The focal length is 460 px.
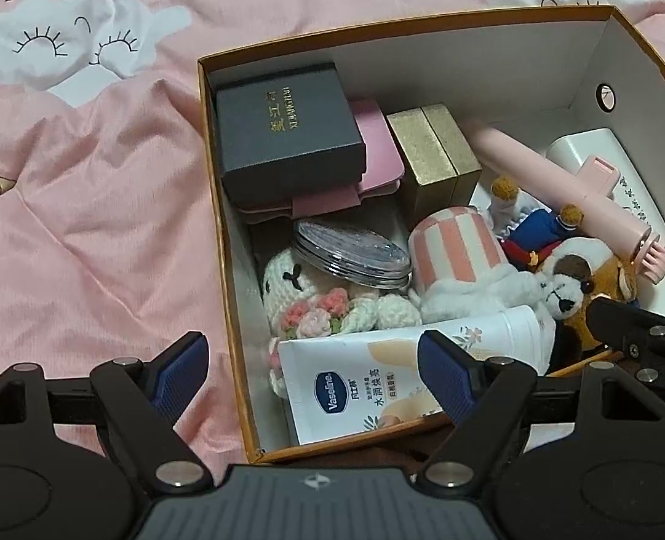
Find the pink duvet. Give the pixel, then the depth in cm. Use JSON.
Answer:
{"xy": [68, 128], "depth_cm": 29.0}

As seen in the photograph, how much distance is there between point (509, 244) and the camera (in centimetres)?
25.7

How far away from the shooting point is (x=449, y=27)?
24.6 centimetres

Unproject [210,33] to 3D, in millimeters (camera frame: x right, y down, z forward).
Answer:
(-101, -196, 335)

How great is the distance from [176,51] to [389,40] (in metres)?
0.187

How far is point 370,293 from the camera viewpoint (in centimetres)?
22.9

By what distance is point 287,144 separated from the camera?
0.221 m

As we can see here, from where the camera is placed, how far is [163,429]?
71 millimetres

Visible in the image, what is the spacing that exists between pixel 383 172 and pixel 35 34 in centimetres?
36.1

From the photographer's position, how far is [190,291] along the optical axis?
0.268 meters

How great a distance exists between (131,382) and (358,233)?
0.587ft

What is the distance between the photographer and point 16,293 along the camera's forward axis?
222mm

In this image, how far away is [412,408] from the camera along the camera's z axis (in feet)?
0.641

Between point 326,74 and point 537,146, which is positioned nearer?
point 326,74

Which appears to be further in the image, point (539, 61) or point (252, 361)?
point (539, 61)

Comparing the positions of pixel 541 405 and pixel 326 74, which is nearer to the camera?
pixel 541 405

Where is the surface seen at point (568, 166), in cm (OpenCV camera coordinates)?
(17.6, -7.2, 30.0)

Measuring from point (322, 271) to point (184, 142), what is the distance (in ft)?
0.482
